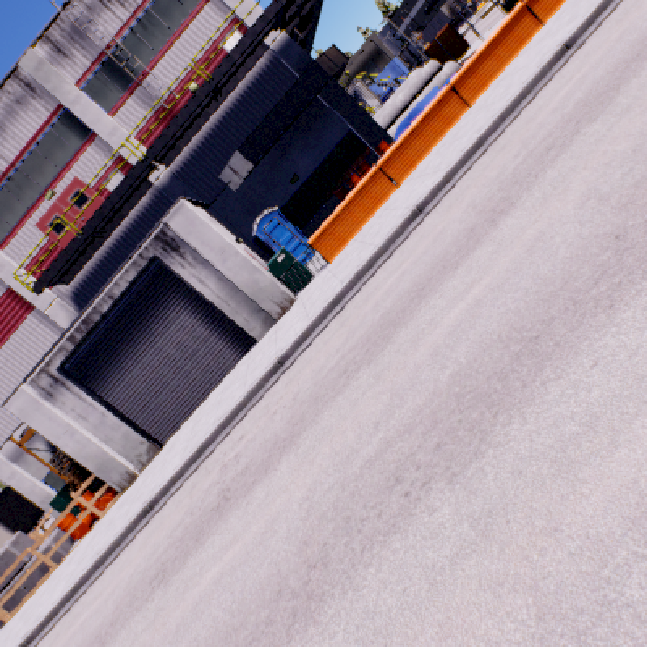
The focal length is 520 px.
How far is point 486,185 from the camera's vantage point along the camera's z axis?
1000 cm

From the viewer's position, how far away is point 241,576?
655 centimetres

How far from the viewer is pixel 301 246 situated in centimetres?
2297

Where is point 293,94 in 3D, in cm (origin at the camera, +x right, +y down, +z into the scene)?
(-132, -991, 2202)

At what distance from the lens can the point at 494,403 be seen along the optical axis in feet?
16.0

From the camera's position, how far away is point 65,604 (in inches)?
529

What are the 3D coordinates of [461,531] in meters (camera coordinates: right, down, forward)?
(1.05, 1.59, 4.06)

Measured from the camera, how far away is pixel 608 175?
6.23m

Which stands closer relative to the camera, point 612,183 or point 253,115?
point 612,183

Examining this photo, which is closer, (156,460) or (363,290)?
(363,290)

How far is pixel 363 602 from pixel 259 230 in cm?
1959

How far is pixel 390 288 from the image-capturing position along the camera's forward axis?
10252mm

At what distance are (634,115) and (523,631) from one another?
257 inches

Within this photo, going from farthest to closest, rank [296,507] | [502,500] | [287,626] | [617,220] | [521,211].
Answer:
[521,211] → [296,507] → [617,220] → [287,626] → [502,500]

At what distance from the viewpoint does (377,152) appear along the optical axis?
23.5m

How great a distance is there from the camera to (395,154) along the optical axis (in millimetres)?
16427

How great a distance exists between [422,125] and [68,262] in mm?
15890

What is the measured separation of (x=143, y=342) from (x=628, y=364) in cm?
1567

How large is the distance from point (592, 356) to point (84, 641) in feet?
35.1

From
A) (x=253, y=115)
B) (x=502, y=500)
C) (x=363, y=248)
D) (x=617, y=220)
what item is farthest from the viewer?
(x=253, y=115)

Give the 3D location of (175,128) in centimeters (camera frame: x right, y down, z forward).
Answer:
(-590, -778, 2016)

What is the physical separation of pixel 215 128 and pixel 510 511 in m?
22.9

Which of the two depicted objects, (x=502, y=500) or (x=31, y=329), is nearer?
(x=502, y=500)
